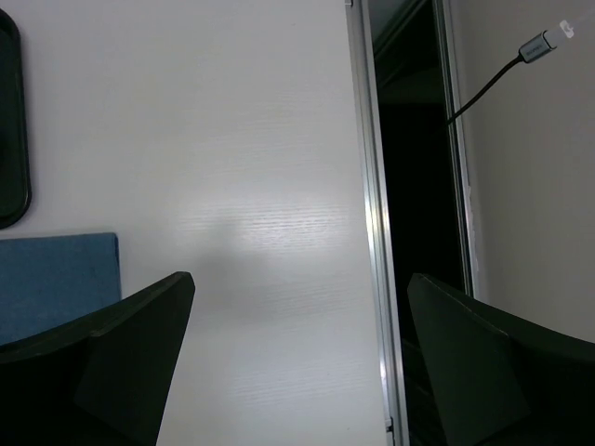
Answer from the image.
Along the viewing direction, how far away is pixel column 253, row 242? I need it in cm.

~44.5 cm

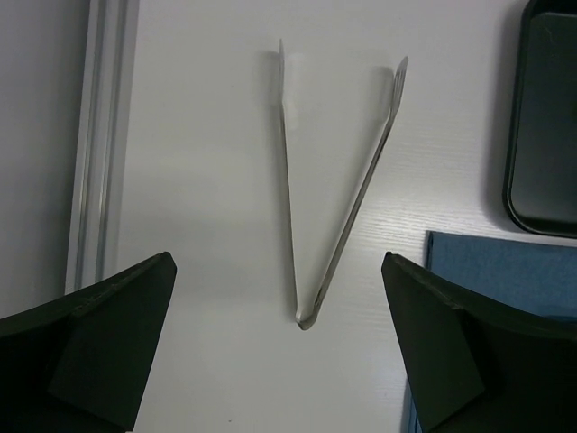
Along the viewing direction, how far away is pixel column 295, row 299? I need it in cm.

~35.1 cm

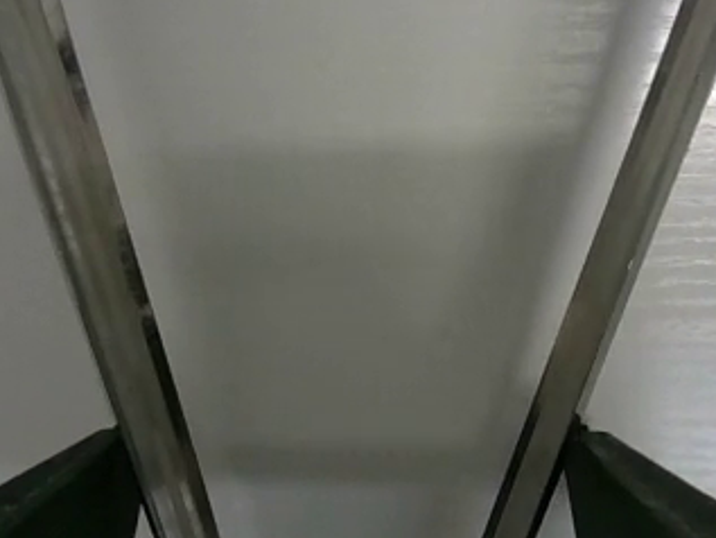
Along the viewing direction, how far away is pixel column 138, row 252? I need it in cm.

~14.5 cm

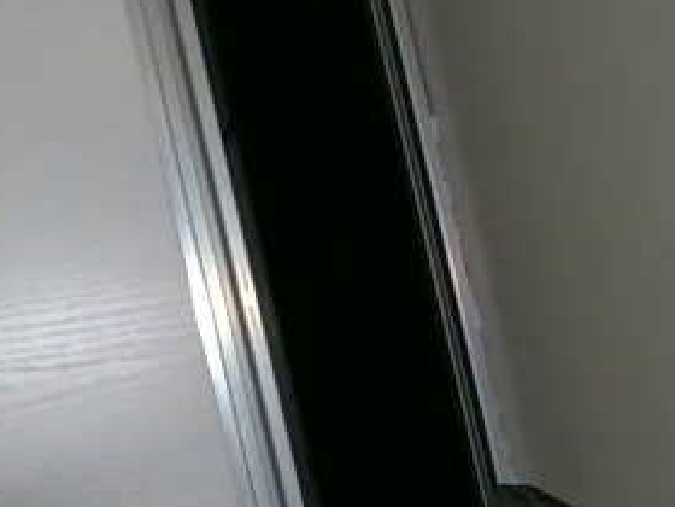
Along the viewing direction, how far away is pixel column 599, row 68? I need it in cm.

~48.9 cm

